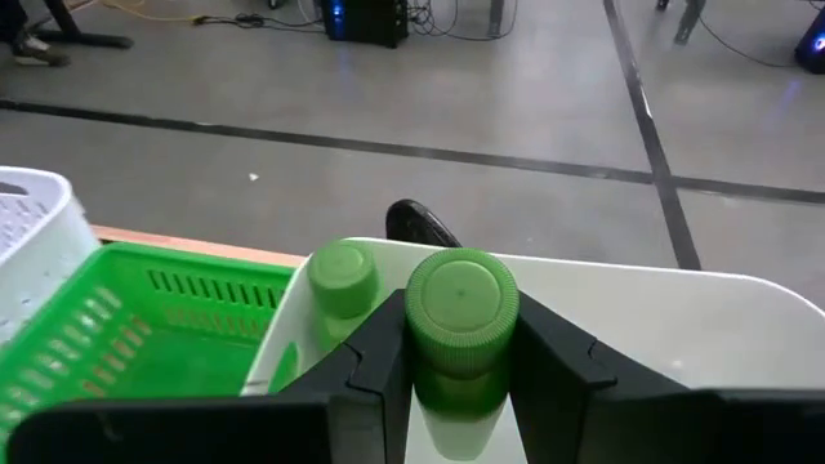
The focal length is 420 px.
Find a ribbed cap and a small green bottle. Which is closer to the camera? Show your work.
Ribbed cap: pixel (462, 290), depth ~ 8.1 cm
Small green bottle: pixel (342, 272), depth ~ 13.6 cm
Compare the depths: 8.1 < 13.6
Answer: ribbed cap
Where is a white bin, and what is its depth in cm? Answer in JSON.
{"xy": [47, 236], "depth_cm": 17.1}
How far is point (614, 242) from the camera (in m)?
1.435
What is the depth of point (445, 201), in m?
1.572
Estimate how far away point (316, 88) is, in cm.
216.9
